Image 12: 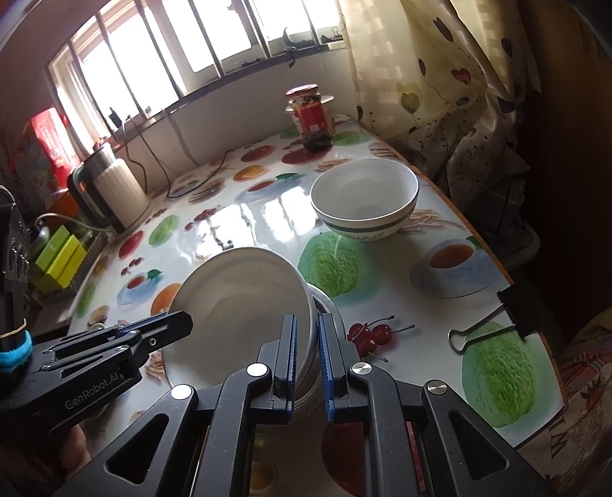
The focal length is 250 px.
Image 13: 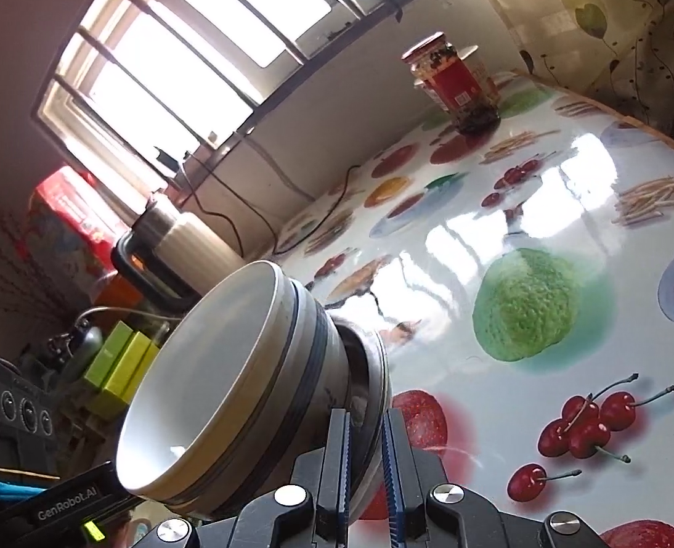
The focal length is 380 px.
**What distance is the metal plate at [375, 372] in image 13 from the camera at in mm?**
137 millimeters

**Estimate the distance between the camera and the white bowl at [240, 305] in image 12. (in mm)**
160 millimeters

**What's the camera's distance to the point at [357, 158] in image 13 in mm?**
729 millimeters

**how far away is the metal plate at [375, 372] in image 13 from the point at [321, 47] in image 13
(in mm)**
690 millimeters

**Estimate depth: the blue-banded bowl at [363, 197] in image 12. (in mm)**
272 millimeters

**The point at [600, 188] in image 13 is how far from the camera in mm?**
217 millimeters

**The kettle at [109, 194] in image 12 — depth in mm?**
442 millimeters

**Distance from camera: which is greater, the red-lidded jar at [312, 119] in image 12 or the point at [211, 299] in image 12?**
The red-lidded jar at [312, 119] in image 12

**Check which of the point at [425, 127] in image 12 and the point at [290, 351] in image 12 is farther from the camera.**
The point at [425, 127] in image 12

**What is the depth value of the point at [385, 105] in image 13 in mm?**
661 millimeters

